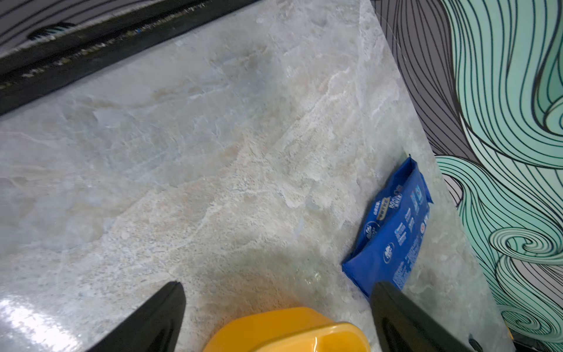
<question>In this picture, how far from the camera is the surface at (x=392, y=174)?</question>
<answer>343 mm</answer>
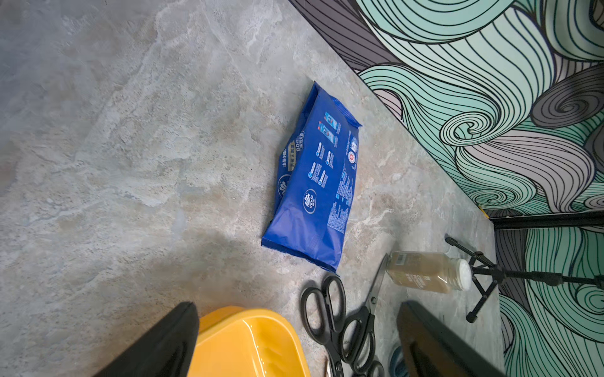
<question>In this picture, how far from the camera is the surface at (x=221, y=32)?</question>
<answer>258 mm</answer>
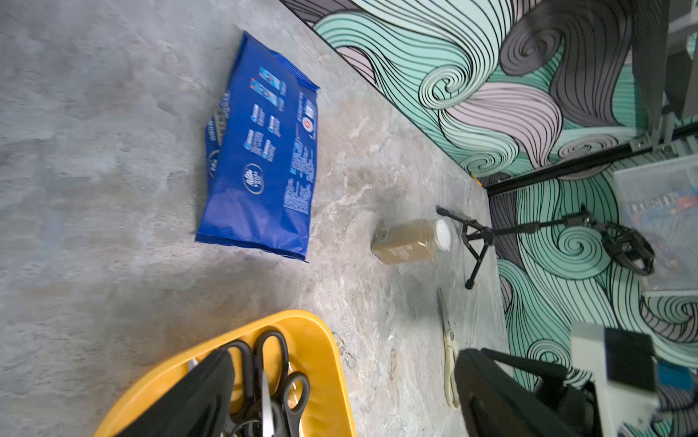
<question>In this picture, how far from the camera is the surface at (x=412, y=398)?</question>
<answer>372 mm</answer>
